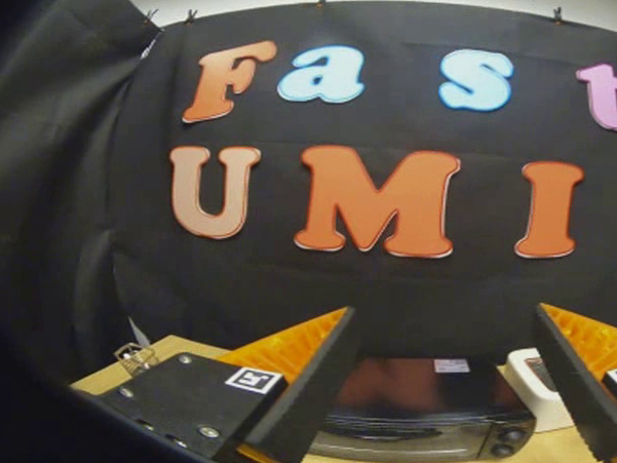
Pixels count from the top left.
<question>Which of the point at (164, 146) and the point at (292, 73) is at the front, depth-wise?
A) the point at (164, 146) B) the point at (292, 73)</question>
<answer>B)</answer>
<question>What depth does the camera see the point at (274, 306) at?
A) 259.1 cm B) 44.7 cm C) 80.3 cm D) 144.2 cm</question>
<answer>C)</answer>
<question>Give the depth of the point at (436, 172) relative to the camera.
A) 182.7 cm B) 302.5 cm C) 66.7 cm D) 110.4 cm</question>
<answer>C)</answer>
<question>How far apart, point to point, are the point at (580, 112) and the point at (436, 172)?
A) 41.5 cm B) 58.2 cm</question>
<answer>A)</answer>
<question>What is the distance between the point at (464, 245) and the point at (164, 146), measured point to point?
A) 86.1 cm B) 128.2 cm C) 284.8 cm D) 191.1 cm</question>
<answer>A)</answer>
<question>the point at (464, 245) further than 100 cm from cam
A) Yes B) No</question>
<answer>B)</answer>
